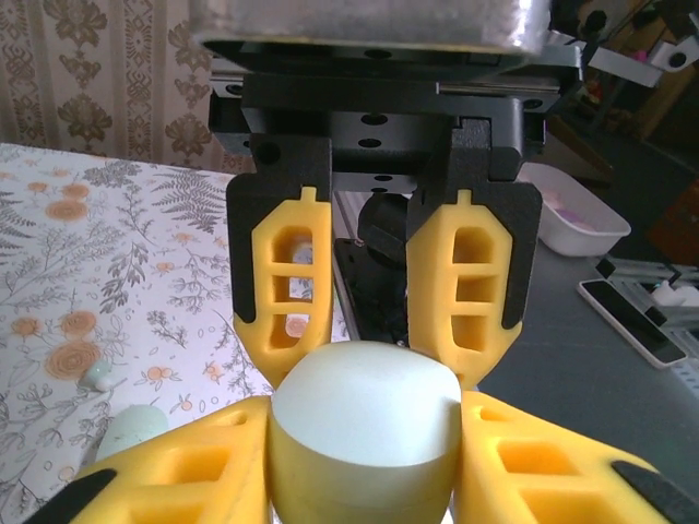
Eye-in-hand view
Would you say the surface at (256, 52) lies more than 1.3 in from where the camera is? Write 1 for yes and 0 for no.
1
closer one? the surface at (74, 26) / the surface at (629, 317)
surface at (74, 26)
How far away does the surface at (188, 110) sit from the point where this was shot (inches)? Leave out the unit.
25.0
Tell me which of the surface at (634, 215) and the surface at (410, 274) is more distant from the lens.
surface at (634, 215)
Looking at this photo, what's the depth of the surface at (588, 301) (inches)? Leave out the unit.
26.2
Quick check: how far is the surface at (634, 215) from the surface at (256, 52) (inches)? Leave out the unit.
149.8
